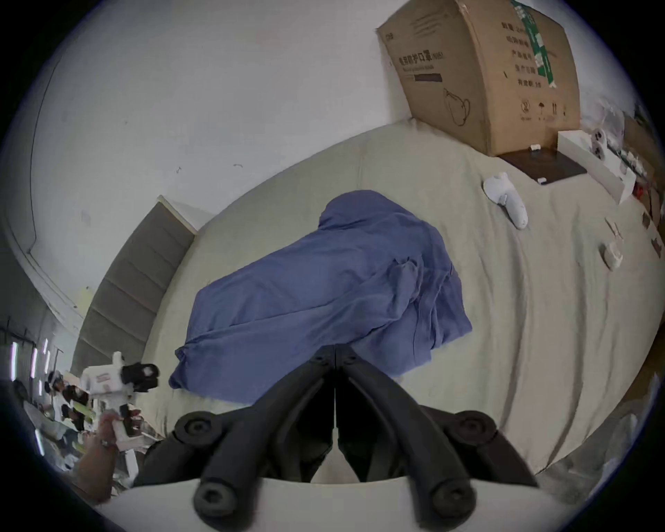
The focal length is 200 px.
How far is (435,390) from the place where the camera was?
0.174 meters

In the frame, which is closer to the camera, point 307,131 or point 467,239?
point 467,239

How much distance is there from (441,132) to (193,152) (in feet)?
3.927

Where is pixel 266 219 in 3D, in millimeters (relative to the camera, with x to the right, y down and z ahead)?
(-223, -159, 630)

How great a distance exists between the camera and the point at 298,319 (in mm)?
315

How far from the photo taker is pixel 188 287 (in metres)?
0.648

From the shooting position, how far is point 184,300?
0.601 metres

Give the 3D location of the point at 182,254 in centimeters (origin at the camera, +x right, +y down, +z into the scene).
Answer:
(-94.6, -7.7, 100.6)

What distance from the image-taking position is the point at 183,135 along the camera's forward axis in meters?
0.697

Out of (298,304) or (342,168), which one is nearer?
(298,304)

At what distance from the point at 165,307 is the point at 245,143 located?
892 millimetres

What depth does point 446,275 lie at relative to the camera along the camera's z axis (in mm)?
242

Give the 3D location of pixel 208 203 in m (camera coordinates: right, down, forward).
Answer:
(-0.786, -0.400, 1.047)

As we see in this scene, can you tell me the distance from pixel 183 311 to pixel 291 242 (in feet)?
1.604

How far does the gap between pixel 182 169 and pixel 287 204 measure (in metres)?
0.853

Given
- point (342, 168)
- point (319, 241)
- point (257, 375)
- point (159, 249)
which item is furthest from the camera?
point (159, 249)

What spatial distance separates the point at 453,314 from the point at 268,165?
3.459ft

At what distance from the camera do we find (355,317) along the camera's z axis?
270 mm

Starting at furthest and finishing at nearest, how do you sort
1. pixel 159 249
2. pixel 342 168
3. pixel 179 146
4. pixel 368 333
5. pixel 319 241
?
pixel 159 249
pixel 179 146
pixel 342 168
pixel 319 241
pixel 368 333

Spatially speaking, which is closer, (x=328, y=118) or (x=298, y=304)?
(x=298, y=304)

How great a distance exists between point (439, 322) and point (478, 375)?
8.4 centimetres

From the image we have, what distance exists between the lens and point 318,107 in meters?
0.722

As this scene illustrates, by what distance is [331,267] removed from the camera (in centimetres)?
33.8
